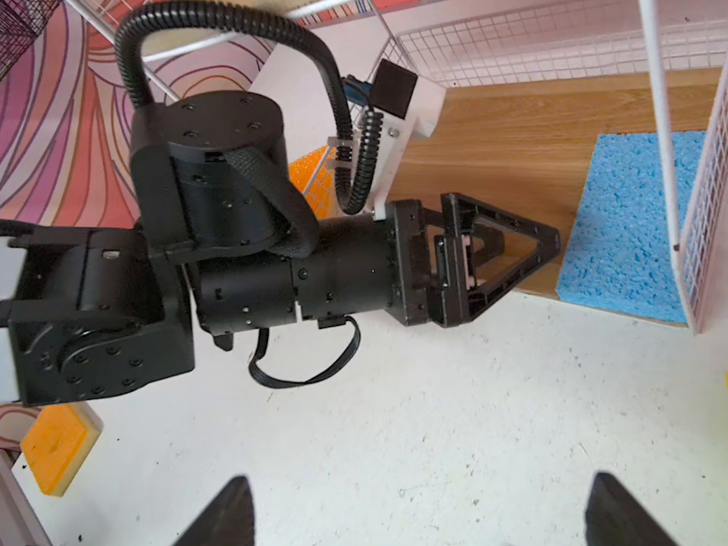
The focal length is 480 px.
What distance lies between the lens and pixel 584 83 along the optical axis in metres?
0.380

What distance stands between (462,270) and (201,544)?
7.45 inches

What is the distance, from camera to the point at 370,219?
0.282 m

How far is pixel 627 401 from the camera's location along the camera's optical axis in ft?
0.922

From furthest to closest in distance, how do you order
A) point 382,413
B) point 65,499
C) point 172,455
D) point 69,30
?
point 69,30
point 65,499
point 172,455
point 382,413

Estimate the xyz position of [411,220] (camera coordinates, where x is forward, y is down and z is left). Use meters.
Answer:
(0.254, -0.027, -0.026)

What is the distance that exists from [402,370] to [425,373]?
0.021 metres

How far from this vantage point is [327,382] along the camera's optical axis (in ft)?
1.391

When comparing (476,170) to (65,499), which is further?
(65,499)

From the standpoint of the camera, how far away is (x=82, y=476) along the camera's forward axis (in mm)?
572

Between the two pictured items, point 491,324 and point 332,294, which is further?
point 491,324

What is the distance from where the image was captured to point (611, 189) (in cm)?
31.0

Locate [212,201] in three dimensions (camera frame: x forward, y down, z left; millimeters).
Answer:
(221, -31, 66)

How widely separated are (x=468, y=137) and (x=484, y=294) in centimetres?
22.1

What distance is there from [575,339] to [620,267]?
0.056 meters

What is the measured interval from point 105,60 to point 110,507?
0.557 metres

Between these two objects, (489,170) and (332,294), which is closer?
(332,294)

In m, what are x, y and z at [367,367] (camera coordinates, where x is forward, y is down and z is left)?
(0.406, 0.072, -0.004)

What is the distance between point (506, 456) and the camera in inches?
12.24

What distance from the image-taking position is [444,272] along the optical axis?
25.5cm

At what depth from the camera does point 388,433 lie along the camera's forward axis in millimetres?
369

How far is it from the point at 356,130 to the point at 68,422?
528 millimetres

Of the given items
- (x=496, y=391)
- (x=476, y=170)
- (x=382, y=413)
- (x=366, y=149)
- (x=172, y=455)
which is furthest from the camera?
(x=172, y=455)
